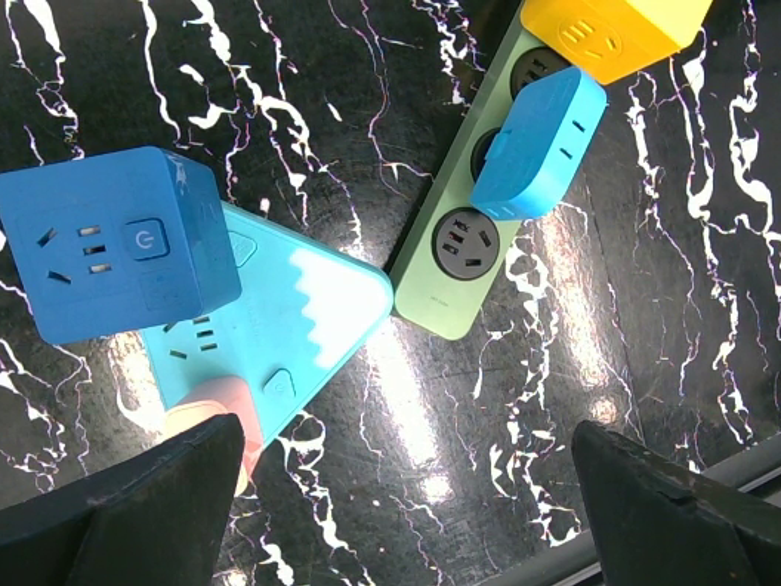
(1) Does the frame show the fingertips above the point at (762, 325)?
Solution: No.
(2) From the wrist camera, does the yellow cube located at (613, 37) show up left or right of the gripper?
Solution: Right.
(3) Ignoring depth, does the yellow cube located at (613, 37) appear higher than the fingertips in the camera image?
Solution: Yes.
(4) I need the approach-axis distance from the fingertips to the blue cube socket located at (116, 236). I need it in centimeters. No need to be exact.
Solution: About 7 cm.
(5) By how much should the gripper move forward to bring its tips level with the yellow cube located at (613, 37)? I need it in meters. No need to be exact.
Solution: About 0.19 m.
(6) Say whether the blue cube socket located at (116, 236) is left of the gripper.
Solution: Yes.
